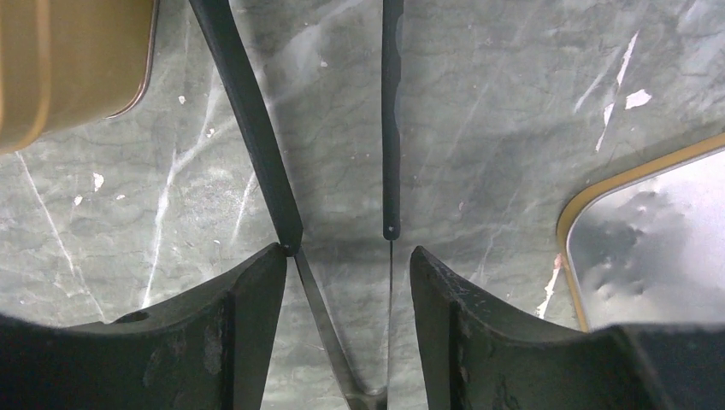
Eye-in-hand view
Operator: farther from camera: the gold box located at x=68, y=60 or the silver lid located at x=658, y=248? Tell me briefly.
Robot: The silver lid, I'd say.
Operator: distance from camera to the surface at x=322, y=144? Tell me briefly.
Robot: Approximately 14 centimetres.
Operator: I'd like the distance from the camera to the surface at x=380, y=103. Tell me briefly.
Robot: Somewhere near 13 centimetres.
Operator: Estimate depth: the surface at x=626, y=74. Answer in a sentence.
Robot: I'd estimate 13 centimetres.
